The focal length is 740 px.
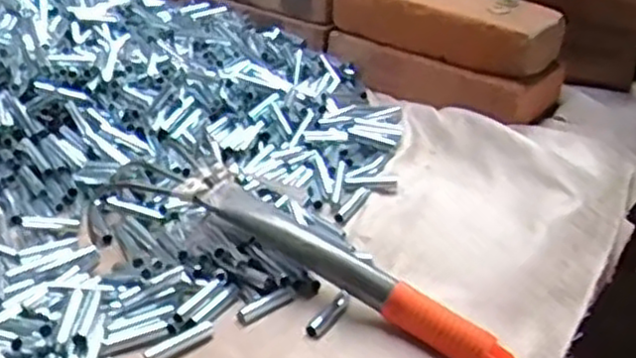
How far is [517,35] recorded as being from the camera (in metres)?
0.707

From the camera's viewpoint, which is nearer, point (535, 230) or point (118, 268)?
point (118, 268)

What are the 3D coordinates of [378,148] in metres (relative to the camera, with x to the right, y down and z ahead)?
(0.055, -0.028, 0.675)

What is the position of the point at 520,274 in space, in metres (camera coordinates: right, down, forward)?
(0.148, 0.070, 0.545)

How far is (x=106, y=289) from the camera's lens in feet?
1.594

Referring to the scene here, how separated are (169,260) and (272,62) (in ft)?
1.142

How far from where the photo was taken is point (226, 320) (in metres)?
0.483

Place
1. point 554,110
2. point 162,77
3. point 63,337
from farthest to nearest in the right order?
point 554,110 → point 162,77 → point 63,337

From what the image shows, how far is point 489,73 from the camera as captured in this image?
0.743m

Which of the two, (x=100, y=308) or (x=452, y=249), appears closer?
(x=100, y=308)

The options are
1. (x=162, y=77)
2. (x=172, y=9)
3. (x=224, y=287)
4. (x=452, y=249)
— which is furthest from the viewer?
(x=172, y=9)

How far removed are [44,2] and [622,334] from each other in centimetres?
98.8

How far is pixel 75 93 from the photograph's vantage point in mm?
676

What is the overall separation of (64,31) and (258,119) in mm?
303

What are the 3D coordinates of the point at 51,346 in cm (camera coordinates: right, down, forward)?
(-15.6, 9.8, 43.3)

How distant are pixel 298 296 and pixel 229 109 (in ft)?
0.821

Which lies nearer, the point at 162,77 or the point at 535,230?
the point at 535,230

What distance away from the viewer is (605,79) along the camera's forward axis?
34.24 inches

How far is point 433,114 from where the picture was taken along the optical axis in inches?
29.17

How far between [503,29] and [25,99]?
1.475ft

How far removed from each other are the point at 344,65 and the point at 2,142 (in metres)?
0.361

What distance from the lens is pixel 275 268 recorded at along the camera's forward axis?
0.519 m

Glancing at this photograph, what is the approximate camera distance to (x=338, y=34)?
0.822 meters
